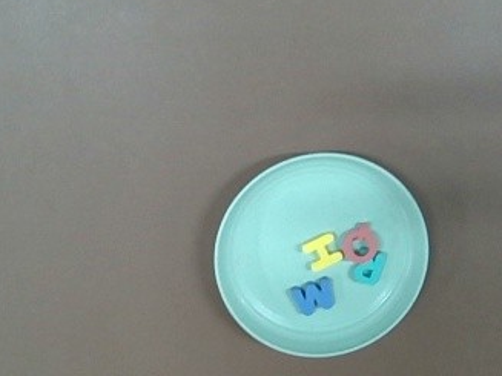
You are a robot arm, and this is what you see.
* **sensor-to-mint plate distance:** 22.2 inches
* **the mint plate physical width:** 7.9 inches
